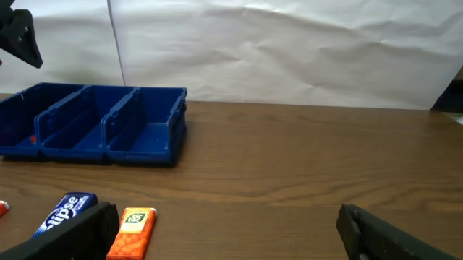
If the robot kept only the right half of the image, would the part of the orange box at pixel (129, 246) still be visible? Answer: no
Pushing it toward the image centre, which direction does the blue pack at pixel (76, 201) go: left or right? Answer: right
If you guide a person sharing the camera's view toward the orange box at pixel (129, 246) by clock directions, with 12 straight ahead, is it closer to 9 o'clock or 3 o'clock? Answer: 9 o'clock
